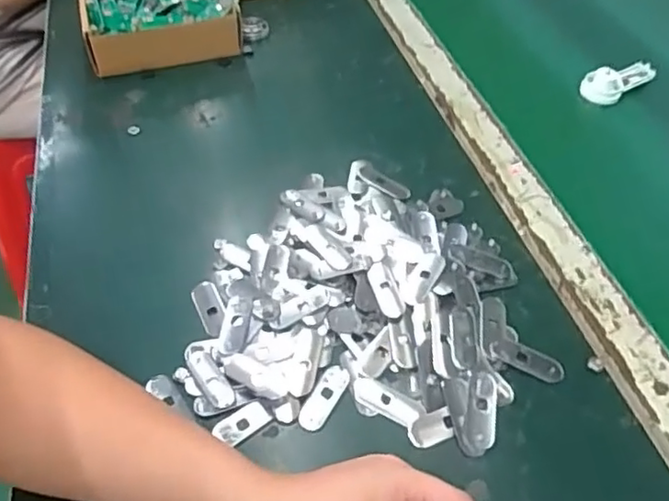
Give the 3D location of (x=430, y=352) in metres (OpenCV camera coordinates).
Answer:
(0.067, 0.071, 0.437)

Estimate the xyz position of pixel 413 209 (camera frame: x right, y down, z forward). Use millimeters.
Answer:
(67, -35, 520)

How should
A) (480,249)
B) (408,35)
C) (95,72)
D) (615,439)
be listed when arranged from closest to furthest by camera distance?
(615,439) → (480,249) → (95,72) → (408,35)

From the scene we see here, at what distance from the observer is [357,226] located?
50.7 cm

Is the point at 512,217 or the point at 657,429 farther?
the point at 512,217

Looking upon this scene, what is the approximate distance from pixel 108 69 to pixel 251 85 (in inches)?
5.98

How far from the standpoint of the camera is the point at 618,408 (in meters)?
0.42

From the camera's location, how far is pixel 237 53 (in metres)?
0.67

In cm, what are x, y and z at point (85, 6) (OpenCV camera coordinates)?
(-26.8, -26.3, 63.7)

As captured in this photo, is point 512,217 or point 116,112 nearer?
point 512,217

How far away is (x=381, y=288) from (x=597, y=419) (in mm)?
166

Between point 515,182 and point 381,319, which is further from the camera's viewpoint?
point 515,182

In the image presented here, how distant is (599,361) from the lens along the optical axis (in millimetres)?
444

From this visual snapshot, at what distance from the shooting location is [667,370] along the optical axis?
17.32 inches

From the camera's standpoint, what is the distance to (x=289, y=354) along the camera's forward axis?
0.43 m

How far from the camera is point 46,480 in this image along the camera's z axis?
0.35 metres

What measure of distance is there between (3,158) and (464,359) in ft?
2.92

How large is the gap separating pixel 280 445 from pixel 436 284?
16.3 centimetres

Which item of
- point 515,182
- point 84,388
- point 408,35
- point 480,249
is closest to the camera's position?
point 84,388

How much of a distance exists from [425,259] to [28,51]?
73.4cm

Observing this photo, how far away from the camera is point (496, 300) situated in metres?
0.47

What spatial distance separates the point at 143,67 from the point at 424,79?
302mm

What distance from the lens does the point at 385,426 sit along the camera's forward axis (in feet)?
1.35
